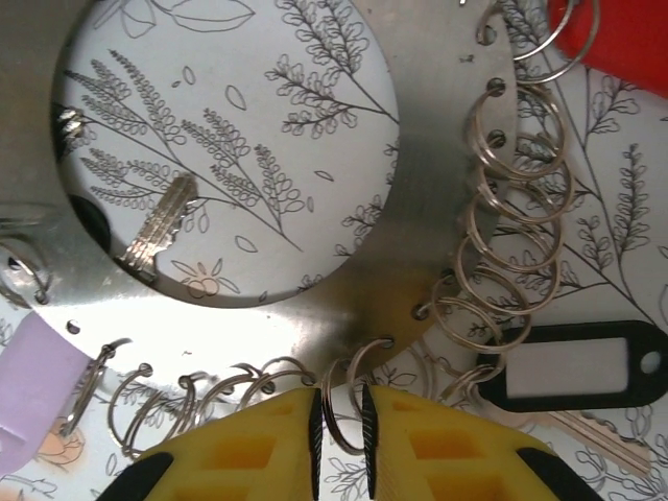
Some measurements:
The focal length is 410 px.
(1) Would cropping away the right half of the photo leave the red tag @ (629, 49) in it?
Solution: No
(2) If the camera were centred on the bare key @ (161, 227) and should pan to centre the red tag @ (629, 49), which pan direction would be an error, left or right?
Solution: Left
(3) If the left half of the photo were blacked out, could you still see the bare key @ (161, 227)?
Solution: No
